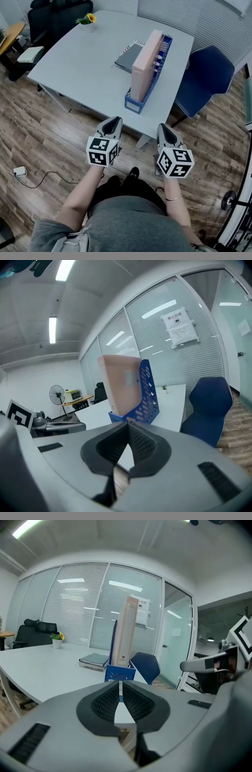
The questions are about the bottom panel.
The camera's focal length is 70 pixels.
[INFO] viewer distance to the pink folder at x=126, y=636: 20.2 centimeters
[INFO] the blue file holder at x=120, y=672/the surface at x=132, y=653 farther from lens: the surface at x=132, y=653
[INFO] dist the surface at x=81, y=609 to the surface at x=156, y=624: 124.6 centimeters
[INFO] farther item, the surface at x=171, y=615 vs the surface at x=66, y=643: the surface at x=171, y=615
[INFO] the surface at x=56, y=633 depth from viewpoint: 84.4 centimeters
